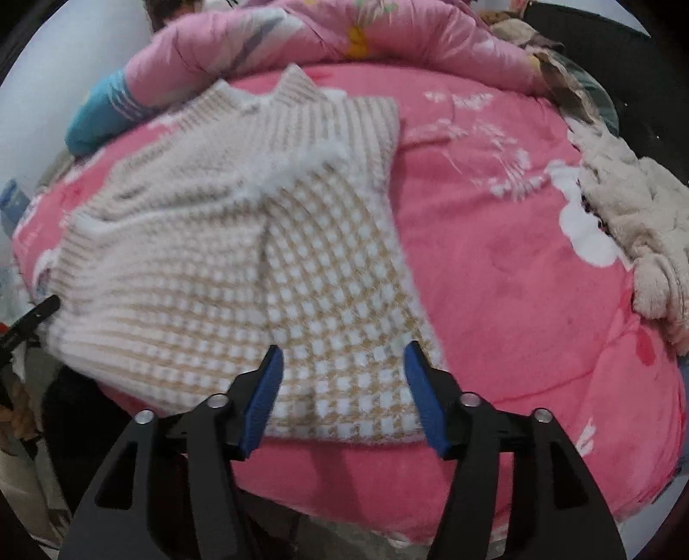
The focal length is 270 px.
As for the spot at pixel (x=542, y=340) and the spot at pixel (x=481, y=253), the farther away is the spot at pixel (x=481, y=253).
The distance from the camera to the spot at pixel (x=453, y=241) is 19.4 cm.
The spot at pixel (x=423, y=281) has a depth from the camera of 17.9 cm.
